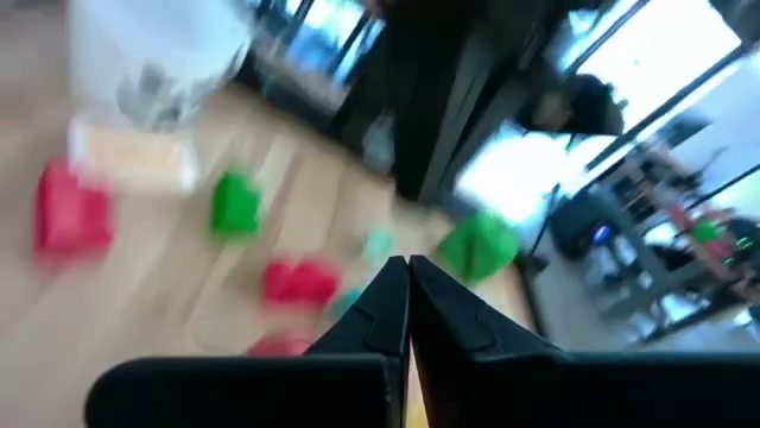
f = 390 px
Relative to the camera, the red die at [75, 226] sits at a depth of 0.25 meters.
The lateral move that lines the hand up with the red die at [75, 226] is 0.21 meters left.
The left/right displacement of the green die at [479, 249] relative to the tool tip is 0.12 meters right.
The z-distance from the camera to the green die at [479, 249] is 0.52 meters.
